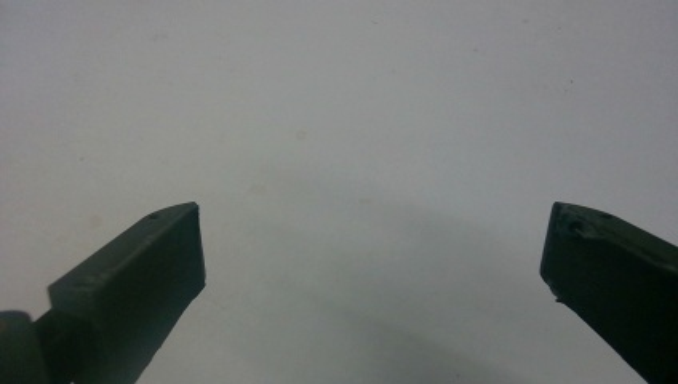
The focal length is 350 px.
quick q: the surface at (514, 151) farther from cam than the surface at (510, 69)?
no

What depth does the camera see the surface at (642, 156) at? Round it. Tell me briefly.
Around 0.19 m.

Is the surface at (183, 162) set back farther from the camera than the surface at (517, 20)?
no

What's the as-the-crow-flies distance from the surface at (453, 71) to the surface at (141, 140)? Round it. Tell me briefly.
About 0.20 m apart.

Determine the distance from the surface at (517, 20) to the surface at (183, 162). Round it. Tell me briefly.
Close to 0.25 m.

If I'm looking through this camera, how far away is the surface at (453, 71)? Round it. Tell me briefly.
Roughly 0.23 m from the viewpoint.

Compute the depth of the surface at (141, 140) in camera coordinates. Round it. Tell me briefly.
The camera is 0.21 m from the surface at (141, 140).

